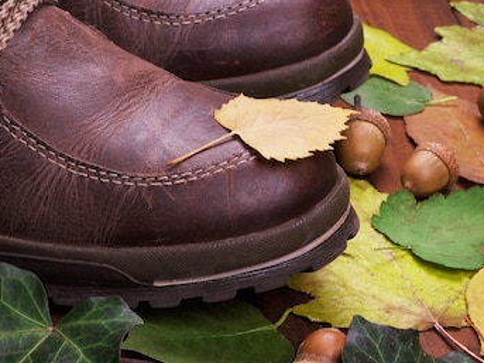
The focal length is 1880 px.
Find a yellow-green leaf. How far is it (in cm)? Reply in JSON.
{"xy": [385, 278], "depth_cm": 54.6}
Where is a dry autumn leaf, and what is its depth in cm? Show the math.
Location: (278, 127)
Opposite edges: (168, 163), (345, 125)
Apparent span = √((345 − 168)² + (163 − 125)²) = 181 px
Real span ≈ 5.0 cm
Depth = focal length × real span ÷ apparent span = 1880 × 5.0 ÷ 181 = 51.9 cm
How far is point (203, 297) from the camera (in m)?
0.510
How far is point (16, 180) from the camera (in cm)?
50.3
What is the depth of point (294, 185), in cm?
50.9
